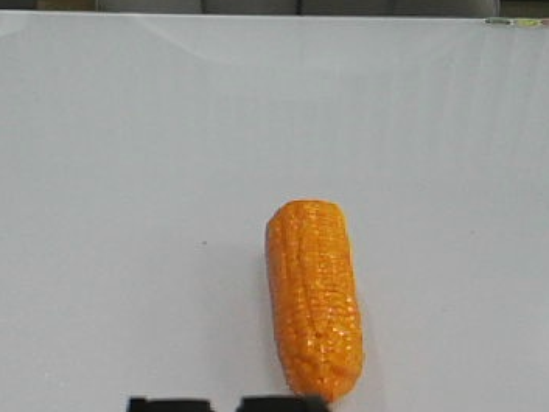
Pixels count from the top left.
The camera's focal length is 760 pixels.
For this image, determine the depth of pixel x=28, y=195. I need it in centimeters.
49.5 centimeters.

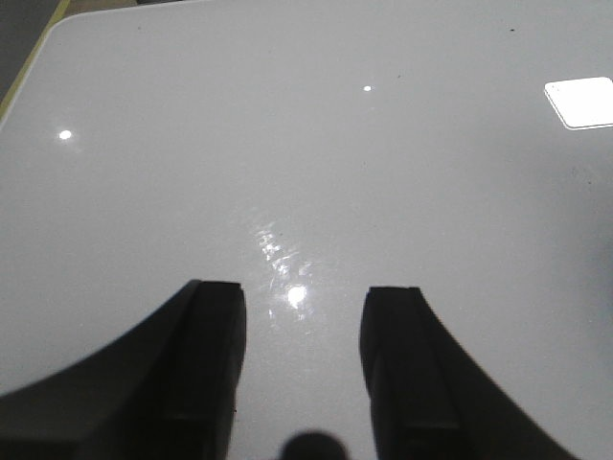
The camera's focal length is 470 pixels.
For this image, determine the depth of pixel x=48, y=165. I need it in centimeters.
50.7 centimeters.

